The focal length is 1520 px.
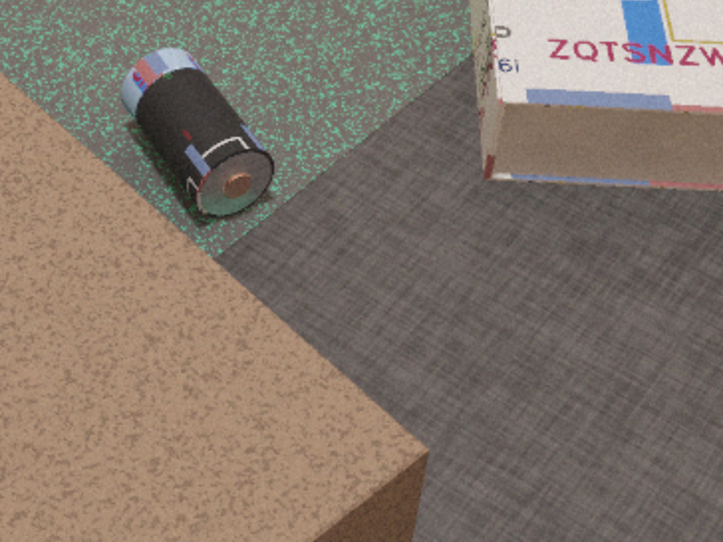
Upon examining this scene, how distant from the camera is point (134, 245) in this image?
36.5 cm

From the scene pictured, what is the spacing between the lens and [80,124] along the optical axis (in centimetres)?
46.7

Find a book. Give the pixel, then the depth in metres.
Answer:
(718,16), 0.473 metres

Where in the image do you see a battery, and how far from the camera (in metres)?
(197, 132), 0.433 metres

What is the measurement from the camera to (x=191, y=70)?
0.450 metres

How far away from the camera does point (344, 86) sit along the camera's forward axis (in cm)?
48.7

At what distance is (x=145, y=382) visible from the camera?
33.8cm

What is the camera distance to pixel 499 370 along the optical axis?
41.6cm

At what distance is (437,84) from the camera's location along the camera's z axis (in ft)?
1.613
